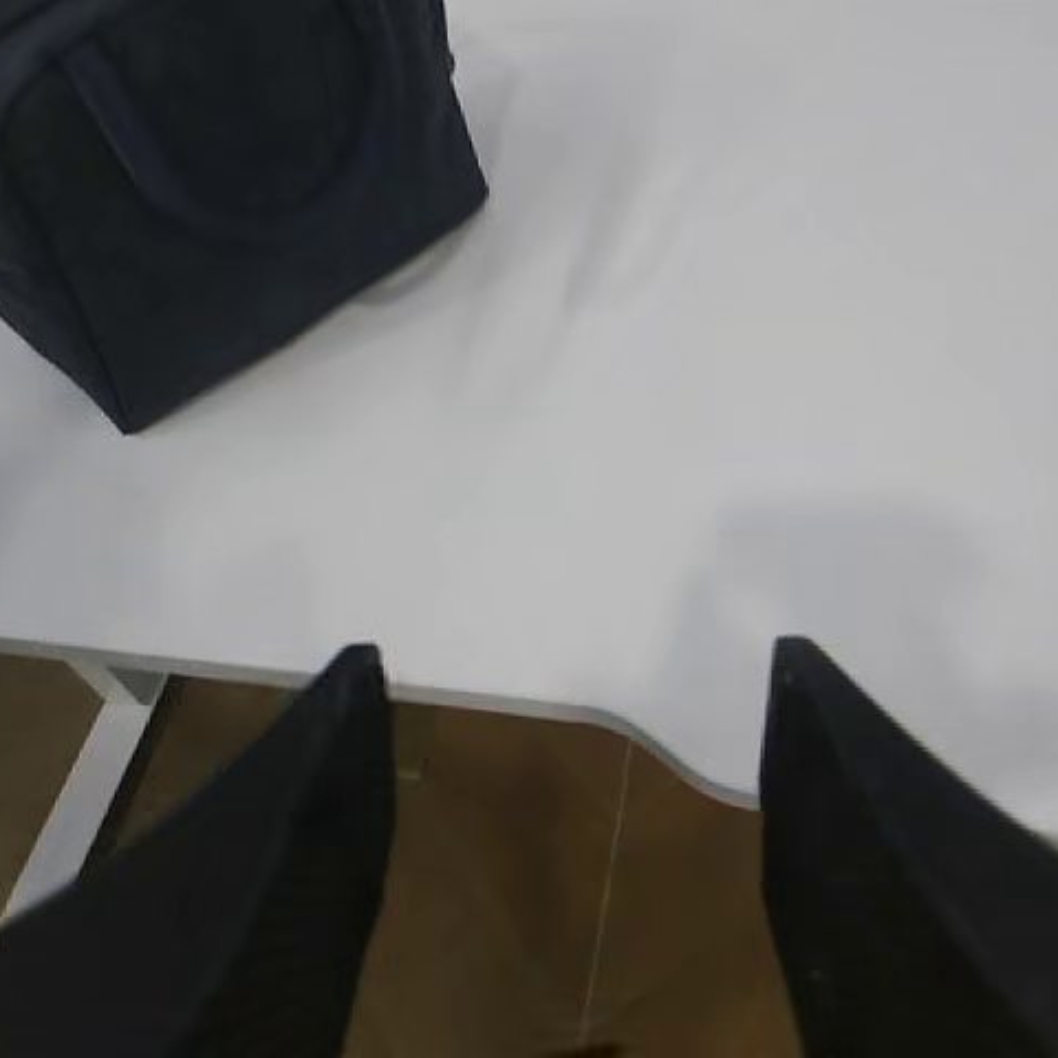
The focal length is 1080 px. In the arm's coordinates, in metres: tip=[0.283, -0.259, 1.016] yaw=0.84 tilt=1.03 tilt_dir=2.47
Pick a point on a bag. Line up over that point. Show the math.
Bag: pixel (162, 181)
Where the gripper would land: (650, 1042)
Error right in the image ≈ -0.172 m
Error up in the image ≈ 0.298 m
Image right, in the arm's axes = (cos(yaw), sin(yaw)) = (cos(0.84), sin(0.84)) = (0.667, 0.745)
Image up, in the arm's axes = (-sin(yaw), cos(yaw)) = (-0.745, 0.667)
Move = error right × image right + error up × image up = -0.172 × (0.667, 0.745) + 0.298 × (-0.745, 0.667) = (-0.337, 0.071) m
Goal = tip + move = (0.283, -0.259) + (-0.337, 0.071) = (-0.054, -0.188) m
Distance to move = √((-0.337)² + 0.071²) = 0.344 m
Lined up to begin with (within 0.02 m)? 0.344 ≥ 0.02, so no
